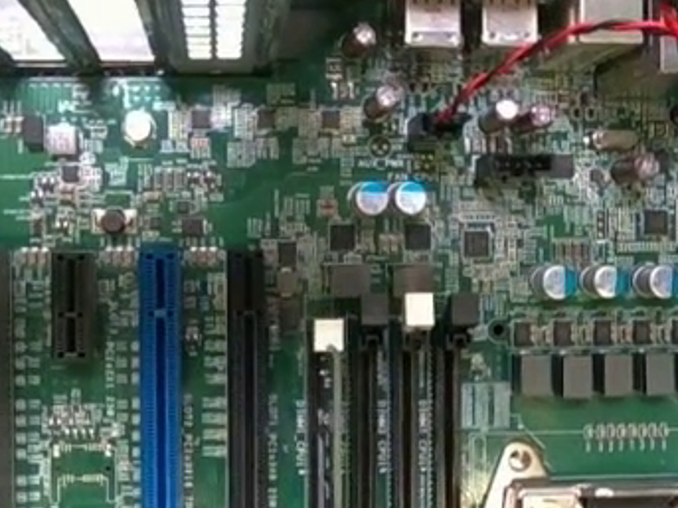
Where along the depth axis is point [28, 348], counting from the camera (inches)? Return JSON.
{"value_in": 7.2}
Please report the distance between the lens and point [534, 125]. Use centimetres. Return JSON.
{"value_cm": 18.9}
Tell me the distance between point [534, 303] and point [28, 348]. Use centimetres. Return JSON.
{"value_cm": 12.6}
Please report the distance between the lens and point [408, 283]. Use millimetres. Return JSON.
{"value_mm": 189}
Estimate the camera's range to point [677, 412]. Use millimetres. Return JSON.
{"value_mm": 207}
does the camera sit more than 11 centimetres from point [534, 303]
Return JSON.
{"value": true}
